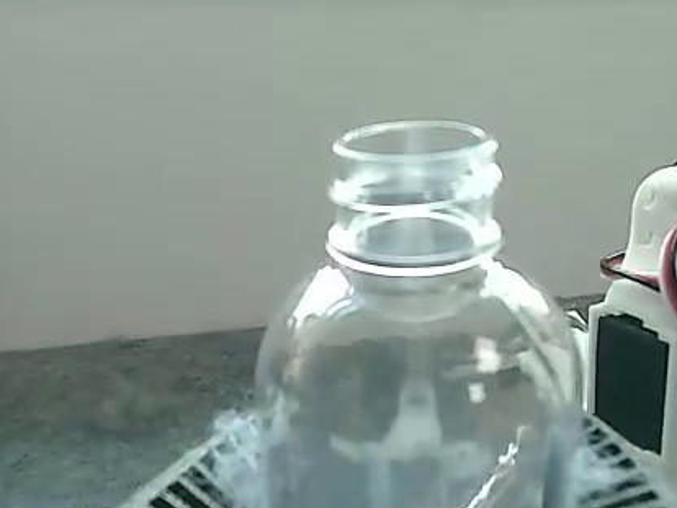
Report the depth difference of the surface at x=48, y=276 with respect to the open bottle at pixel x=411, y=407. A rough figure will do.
13in
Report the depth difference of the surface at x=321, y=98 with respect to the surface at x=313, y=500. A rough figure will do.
13in
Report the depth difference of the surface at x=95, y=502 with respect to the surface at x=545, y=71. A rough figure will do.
-5in
